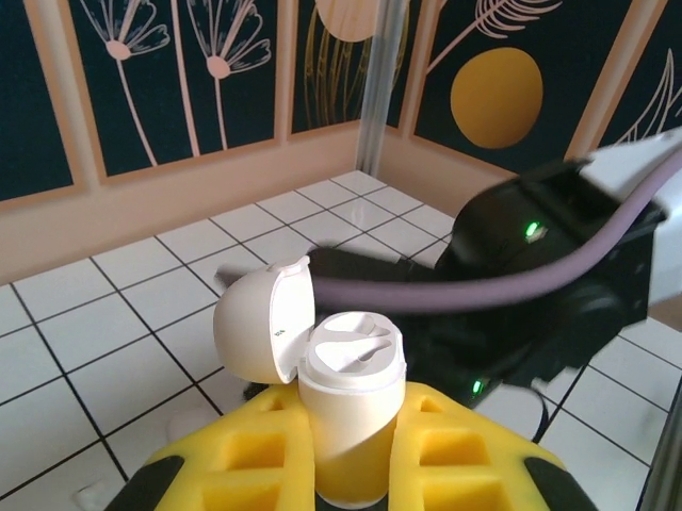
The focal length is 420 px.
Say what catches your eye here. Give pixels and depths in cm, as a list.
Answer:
- green light (531, 228): 18.3 cm
- white charging case (351, 410): 7.4 cm

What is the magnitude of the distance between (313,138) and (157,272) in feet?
1.41

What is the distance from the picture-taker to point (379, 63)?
0.89 metres

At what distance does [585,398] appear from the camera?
0.51m

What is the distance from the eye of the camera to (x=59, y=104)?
1.689 ft

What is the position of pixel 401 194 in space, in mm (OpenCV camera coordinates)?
(135, -138, 916)

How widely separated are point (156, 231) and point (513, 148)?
0.66 meters

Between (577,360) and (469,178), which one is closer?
(577,360)

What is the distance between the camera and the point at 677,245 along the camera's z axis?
166 millimetres

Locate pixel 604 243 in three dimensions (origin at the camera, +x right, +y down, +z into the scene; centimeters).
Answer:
(9.2, -0.5, 14.5)

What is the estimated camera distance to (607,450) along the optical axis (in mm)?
456

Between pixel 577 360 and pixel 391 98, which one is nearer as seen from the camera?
pixel 577 360

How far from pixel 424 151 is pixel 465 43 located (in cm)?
22.4

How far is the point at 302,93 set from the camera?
0.79m

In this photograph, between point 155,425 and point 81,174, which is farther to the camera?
point 81,174

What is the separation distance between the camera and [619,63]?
63.2cm

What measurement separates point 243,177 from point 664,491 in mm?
730

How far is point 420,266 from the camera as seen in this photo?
0.706 feet
